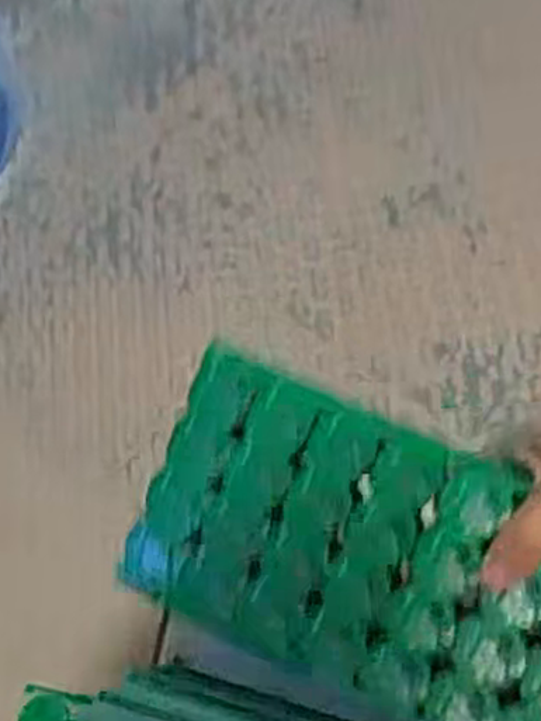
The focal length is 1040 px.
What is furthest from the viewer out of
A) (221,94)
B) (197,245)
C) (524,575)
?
(221,94)

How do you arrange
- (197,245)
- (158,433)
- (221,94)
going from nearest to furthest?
(158,433)
(197,245)
(221,94)

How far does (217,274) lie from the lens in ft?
4.428

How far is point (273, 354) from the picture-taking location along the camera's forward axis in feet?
4.281

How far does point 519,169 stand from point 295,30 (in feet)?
1.233

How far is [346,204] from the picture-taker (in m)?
1.420

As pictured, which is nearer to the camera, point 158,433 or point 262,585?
point 262,585

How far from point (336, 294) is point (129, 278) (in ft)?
0.865

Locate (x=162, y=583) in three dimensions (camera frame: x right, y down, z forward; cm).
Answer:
(-5.5, 11.4, 52.0)

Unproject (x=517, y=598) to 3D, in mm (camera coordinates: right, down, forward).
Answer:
(113, 109, 478)

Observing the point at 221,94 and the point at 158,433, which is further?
the point at 221,94

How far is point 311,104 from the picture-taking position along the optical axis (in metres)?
1.513

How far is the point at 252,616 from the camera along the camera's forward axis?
51.1cm

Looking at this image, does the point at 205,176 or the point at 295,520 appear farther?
the point at 205,176

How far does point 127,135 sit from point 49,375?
39.4 centimetres

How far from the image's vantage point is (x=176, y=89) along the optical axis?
5.038 feet

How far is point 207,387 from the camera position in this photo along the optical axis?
0.520 meters

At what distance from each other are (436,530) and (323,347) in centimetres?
80.9

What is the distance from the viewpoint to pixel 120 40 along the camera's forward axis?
1572 millimetres

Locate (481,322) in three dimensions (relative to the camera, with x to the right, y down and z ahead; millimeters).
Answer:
(257, -43, 1323)

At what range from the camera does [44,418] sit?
1.270 meters

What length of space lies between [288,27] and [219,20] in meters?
0.105

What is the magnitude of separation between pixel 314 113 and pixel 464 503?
3.600ft
